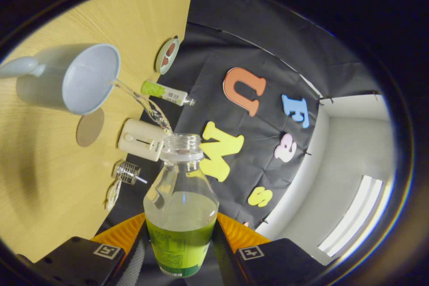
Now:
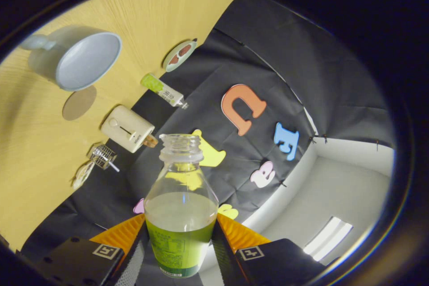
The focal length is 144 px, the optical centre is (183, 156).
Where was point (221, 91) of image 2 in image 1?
[219, 78]
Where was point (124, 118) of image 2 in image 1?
[137, 130]
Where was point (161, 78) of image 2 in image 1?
[159, 82]
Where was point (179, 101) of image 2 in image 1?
[185, 99]
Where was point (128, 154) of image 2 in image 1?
[152, 164]
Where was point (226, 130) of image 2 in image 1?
[238, 115]
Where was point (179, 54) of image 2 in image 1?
[167, 54]
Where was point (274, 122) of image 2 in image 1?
[279, 95]
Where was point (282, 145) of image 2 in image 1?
[294, 115]
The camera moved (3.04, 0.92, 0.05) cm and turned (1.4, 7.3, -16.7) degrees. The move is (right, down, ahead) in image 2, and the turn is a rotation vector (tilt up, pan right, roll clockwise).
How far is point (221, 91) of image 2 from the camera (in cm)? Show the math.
Match in image 1: (219, 78)
Lens distortion: too large to triangulate
Estimated depth ≈ 71.1 cm
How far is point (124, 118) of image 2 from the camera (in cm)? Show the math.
Match in image 1: (137, 130)
Lens distortion: too large to triangulate
Estimated depth ≈ 43.0 cm
